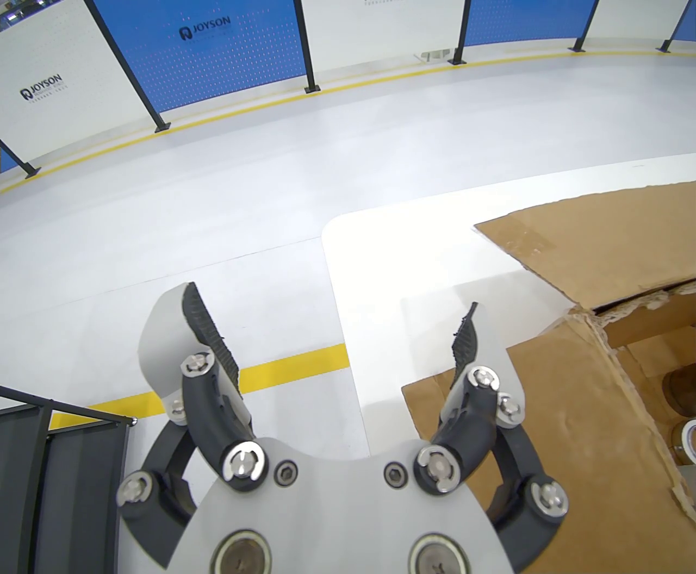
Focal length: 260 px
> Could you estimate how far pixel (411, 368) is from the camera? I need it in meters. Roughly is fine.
0.29 meters
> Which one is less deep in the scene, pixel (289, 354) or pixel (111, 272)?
pixel (289, 354)
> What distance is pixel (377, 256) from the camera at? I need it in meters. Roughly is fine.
0.38 meters
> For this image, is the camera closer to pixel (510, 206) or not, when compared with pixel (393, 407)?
no
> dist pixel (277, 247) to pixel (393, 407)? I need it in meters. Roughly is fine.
1.16 meters
